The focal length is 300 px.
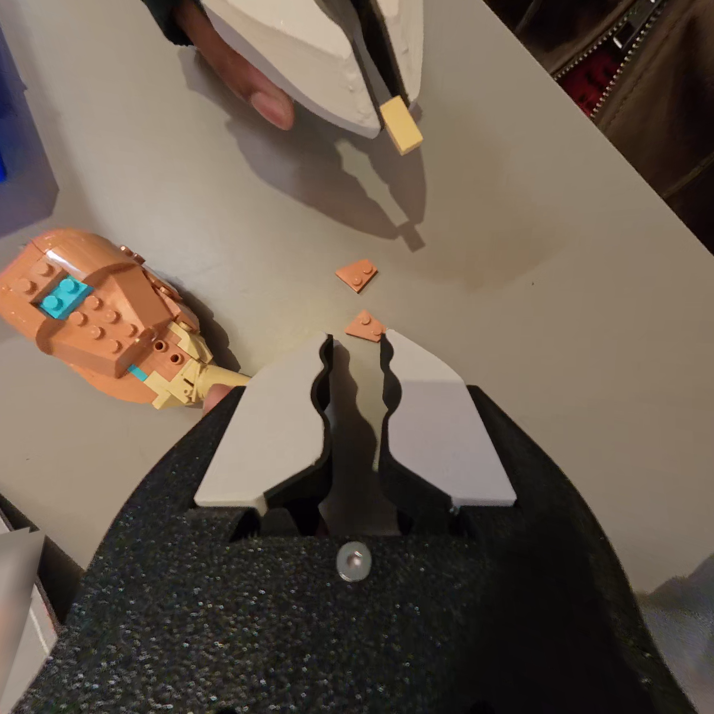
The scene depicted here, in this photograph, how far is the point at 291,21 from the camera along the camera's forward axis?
3.18 inches

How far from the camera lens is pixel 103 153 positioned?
0.165 metres

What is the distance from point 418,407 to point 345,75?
0.325 ft

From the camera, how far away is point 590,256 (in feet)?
0.510

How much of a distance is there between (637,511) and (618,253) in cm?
12.8

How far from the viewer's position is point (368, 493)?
0.475 ft

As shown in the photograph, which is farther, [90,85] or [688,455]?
[90,85]

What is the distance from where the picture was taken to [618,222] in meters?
0.157

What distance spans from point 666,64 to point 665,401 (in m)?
0.183

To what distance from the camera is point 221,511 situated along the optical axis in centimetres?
6.1

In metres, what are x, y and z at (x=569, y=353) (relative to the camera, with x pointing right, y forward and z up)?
(0.106, 0.150, 0.002)

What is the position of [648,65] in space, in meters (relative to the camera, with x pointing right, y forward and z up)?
(0.162, 0.167, 0.162)

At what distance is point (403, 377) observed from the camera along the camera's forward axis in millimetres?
98

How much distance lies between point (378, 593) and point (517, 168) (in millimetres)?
198

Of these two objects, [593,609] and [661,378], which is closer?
[593,609]

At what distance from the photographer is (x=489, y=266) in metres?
0.156

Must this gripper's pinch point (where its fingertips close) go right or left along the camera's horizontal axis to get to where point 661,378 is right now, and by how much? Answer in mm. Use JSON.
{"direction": "right", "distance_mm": 151}

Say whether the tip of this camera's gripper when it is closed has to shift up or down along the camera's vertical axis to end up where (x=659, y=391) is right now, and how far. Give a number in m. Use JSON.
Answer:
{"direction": "down", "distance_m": 0.026}

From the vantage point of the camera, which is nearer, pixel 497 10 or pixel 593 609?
pixel 593 609

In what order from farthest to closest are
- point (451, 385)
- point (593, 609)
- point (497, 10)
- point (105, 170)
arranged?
1. point (497, 10)
2. point (105, 170)
3. point (451, 385)
4. point (593, 609)

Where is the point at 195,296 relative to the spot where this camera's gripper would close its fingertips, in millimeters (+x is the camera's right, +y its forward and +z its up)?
(-83, 12, 22)

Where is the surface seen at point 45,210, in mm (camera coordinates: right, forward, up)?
(-168, 161, 79)

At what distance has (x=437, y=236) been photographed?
0.158m

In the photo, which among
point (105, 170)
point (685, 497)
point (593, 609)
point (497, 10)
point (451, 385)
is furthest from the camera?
point (497, 10)

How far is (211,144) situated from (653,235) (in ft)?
0.789

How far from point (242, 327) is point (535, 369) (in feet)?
0.492

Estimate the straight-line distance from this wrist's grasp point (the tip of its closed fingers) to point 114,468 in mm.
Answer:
134
